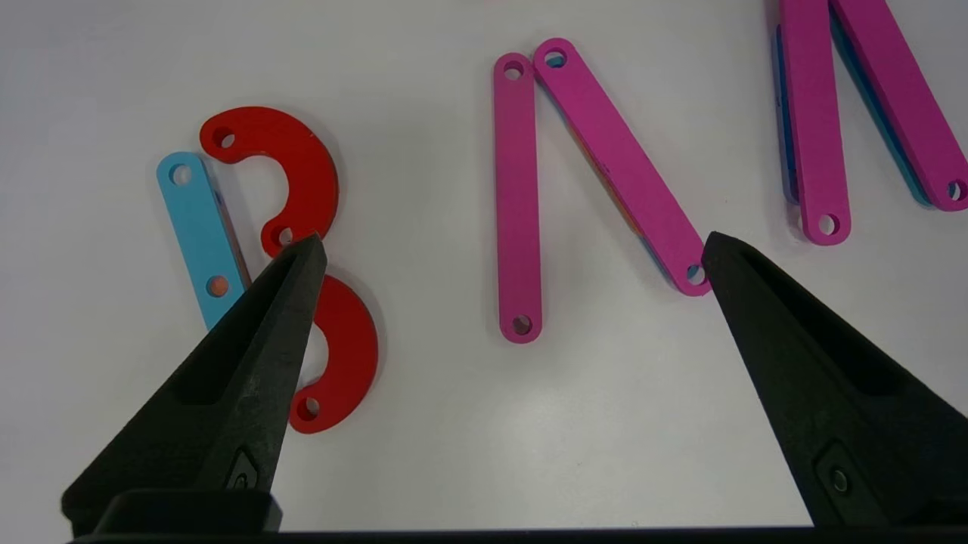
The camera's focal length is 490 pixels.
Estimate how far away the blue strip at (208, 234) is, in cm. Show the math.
True span ≈ 2.2 cm
Endpoints: (178, 245), (227, 228)
Span in pixels = √((227 - 178)² + (245 - 228)²) = 52 px
Distance from the camera = focal length × true span / span in pixels = 490 × 2.2 / 52 = 20.7 cm
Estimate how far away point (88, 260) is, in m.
0.213
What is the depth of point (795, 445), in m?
0.087
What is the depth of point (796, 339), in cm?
8.4
